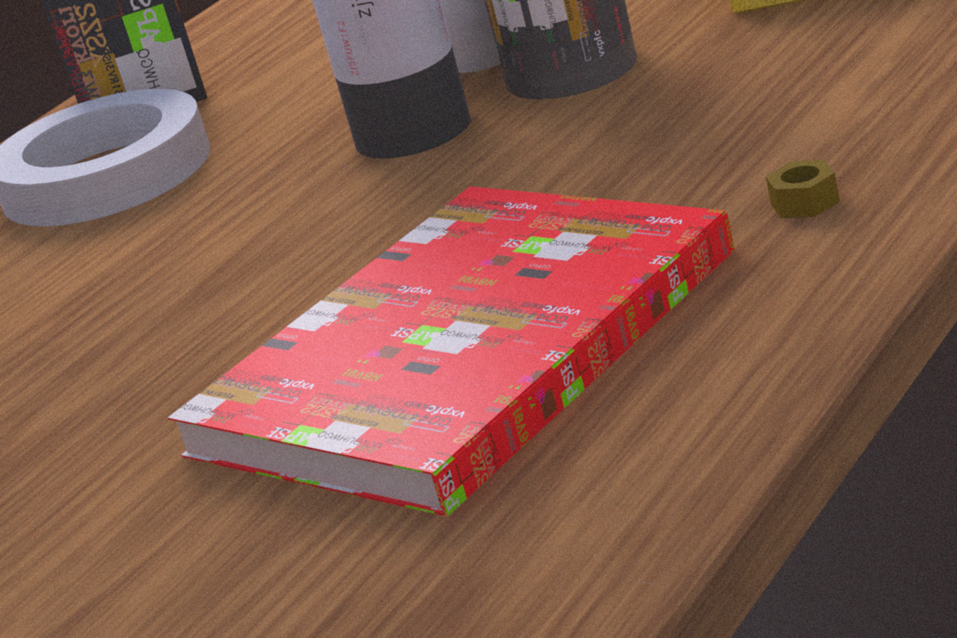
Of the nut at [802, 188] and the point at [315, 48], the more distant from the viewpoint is the point at [315, 48].
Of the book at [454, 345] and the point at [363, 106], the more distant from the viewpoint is the point at [363, 106].
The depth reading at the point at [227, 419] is 77.6 centimetres.
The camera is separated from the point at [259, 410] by 77.7 centimetres.
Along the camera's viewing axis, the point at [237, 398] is 78.9 centimetres out.
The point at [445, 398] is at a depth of 75.0 centimetres.
